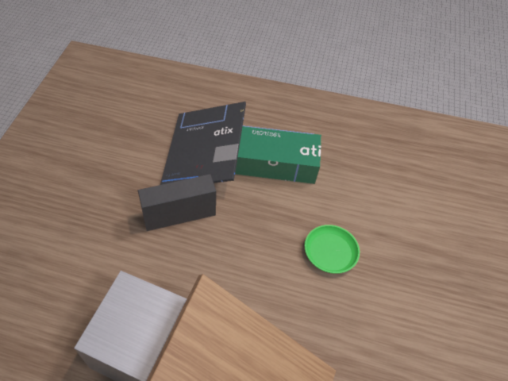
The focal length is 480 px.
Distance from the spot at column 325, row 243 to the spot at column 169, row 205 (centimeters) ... 16.5
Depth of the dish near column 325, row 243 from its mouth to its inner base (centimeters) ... 0.7
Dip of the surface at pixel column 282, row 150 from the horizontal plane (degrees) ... 0
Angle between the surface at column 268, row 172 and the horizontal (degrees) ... 90
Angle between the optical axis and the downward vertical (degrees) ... 35
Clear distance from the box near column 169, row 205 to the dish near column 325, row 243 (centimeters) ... 9.7
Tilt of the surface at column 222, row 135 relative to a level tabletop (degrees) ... 22
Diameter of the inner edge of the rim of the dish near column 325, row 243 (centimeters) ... 5.1
